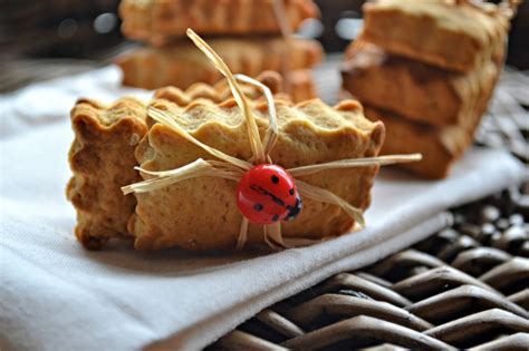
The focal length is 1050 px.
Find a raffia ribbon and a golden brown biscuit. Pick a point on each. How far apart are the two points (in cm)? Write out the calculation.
Raffia ribbon: pixel (258, 152), depth ≈ 28.9 cm
Golden brown biscuit: pixel (217, 196), depth ≈ 29.2 cm
Difference across the image ≈ 1.7 cm
Depth difference = 29.2 - 28.9 = 0.3 cm
Straight-line distance = √(difference across the image² + depth difference²) = √(1.7² + 0.3²) = 1.7 cm
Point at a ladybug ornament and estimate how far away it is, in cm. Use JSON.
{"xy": [268, 195], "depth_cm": 28.2}
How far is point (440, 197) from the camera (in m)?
0.363
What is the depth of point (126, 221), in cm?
30.0
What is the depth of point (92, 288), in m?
0.273
